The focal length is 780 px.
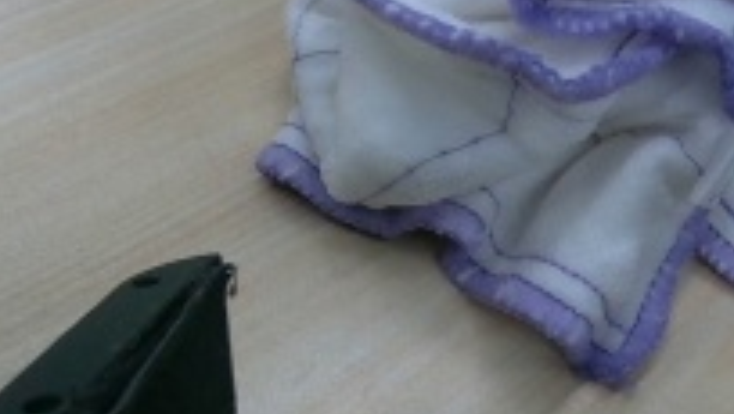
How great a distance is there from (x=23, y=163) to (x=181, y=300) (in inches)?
3.57

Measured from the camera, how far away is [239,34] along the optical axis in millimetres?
187

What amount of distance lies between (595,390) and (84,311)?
9.3 centimetres

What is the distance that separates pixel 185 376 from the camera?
8.3 centimetres

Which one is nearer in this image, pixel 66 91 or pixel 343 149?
pixel 343 149

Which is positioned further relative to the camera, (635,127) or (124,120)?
(124,120)

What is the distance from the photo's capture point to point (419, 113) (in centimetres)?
13.6

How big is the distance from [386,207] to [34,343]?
0.065 metres

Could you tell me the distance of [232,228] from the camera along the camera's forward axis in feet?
0.512

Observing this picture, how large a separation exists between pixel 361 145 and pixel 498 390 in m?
0.050

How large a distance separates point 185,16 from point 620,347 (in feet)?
0.404

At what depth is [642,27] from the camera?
0.427 feet

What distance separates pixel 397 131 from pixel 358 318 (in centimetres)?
3.6

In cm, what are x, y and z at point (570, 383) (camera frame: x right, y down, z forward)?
(3.8, 3.3, 14.1)

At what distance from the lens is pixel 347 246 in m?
0.155

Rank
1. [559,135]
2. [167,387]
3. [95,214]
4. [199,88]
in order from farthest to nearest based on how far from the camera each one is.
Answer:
[199,88] → [95,214] → [559,135] → [167,387]

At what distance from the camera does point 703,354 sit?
0.145 m

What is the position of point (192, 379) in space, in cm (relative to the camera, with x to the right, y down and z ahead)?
(-1.8, 1.8, 8.5)

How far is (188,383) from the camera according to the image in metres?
0.085

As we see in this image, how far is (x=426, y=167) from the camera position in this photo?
0.446ft

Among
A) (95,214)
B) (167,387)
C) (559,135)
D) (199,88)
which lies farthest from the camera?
(199,88)

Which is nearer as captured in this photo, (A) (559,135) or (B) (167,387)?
(B) (167,387)

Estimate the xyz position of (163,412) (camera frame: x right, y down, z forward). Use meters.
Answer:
(-0.020, 0.020, 0.079)
